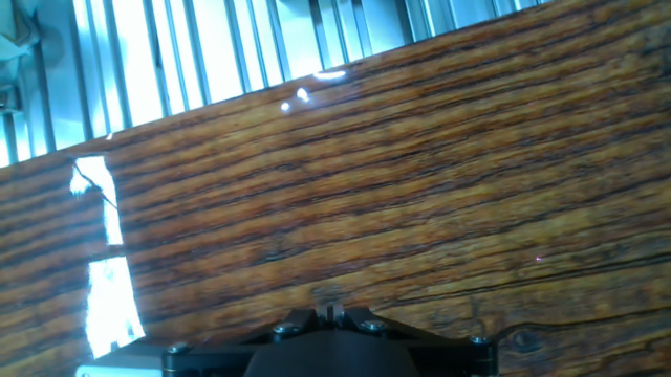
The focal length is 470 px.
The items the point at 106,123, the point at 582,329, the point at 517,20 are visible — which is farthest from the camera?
the point at 106,123

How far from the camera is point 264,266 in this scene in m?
0.434

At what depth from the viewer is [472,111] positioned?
0.429m

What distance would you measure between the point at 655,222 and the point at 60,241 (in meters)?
0.539

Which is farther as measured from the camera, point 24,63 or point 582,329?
point 24,63

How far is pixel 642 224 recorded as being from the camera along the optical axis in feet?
1.340

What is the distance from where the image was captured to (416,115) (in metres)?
0.433

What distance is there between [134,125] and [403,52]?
0.869ft

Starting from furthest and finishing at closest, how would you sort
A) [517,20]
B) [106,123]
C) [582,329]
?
1. [106,123]
2. [517,20]
3. [582,329]

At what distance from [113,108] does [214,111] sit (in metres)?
0.101

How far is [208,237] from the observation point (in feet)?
1.447

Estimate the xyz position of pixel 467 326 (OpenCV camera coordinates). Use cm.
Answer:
(11.2, 12.4, 41.4)

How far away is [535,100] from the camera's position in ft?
1.395

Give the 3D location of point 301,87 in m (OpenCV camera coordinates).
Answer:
(-0.035, -0.091, 0.445)

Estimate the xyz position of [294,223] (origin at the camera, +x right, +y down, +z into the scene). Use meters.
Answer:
(-0.041, 0.036, 0.435)

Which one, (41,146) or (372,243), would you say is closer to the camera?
(372,243)

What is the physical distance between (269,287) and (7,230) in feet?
0.860

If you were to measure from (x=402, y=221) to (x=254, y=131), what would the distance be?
0.529ft

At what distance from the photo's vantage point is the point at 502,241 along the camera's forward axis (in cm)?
41.7

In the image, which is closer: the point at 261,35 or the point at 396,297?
the point at 396,297

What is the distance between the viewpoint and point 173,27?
465 mm

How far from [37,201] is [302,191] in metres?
0.258

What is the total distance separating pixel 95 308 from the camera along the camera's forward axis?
0.444 m
